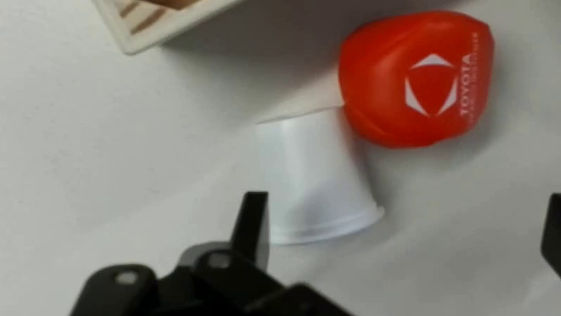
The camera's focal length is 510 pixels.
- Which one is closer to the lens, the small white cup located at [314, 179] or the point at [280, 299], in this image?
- The point at [280, 299]
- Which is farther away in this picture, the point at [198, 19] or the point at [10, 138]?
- The point at [10, 138]
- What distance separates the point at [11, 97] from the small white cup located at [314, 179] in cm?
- 12.3 cm
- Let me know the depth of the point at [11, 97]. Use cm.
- 20.7 cm
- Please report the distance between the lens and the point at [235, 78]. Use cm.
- 21.3 cm
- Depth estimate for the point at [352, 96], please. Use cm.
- 19.2 cm
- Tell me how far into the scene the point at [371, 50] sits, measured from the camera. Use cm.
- 18.3 cm
